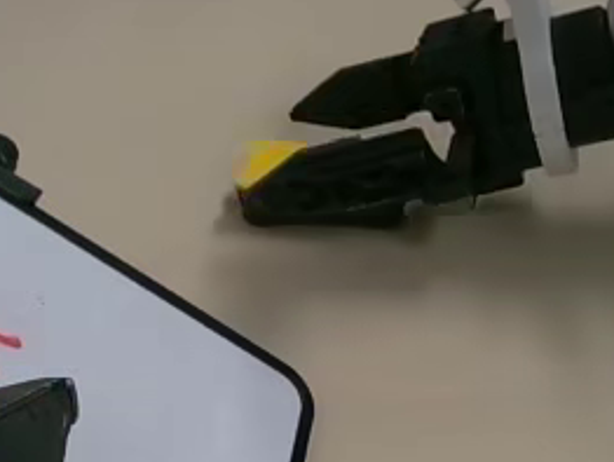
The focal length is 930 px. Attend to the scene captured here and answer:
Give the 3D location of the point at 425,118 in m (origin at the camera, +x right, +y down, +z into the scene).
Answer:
(0.054, -0.050, 0.428)

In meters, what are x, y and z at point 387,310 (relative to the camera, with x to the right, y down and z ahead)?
(0.030, 0.030, 0.347)

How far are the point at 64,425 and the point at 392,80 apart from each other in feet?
0.99

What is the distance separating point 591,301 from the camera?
13.38 inches

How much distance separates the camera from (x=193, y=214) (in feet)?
1.36

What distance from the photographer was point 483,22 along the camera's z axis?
0.35m

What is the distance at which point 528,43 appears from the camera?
32.8 cm

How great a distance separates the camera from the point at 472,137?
35.3 cm

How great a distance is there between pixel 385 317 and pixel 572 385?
2.90 inches

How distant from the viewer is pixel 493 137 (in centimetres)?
35.0

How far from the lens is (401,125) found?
421 millimetres

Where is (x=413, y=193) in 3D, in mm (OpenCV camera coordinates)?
(42, -14, 371)

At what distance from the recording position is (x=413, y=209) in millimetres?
400

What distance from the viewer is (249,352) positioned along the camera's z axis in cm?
30.4
